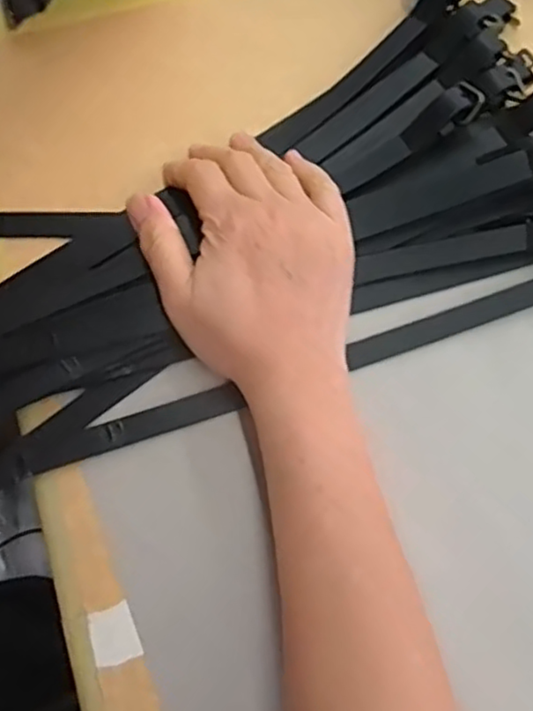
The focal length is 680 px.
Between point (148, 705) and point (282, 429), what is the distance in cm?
15.4

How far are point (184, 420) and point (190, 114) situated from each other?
188 mm

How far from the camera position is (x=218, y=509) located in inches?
14.28

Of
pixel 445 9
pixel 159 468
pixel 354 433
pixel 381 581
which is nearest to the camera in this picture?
pixel 381 581

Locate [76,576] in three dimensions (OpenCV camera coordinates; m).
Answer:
(-0.097, 0.114, 0.356)

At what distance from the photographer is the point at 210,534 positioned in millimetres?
360

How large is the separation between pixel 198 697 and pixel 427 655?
12.7cm

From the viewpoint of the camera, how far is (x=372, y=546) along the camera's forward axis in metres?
0.300

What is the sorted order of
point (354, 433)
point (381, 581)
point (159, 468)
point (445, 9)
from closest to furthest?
point (381, 581)
point (354, 433)
point (159, 468)
point (445, 9)

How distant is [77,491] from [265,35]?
0.980 feet

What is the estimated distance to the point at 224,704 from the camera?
33.8cm

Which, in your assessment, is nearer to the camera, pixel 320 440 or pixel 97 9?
pixel 320 440

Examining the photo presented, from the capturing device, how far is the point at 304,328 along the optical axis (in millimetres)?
345

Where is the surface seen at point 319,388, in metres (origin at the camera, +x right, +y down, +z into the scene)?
(0.027, 0.017, 0.338)

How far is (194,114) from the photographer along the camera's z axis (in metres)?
0.424

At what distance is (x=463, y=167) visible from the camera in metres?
0.374

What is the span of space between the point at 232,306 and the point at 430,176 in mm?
138

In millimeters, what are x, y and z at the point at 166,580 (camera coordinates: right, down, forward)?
(-51, 116, 356)

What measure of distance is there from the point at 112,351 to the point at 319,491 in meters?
0.137

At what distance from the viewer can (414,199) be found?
379mm

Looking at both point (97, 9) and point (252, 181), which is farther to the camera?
point (97, 9)

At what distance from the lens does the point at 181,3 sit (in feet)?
1.463

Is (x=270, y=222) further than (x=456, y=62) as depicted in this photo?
No
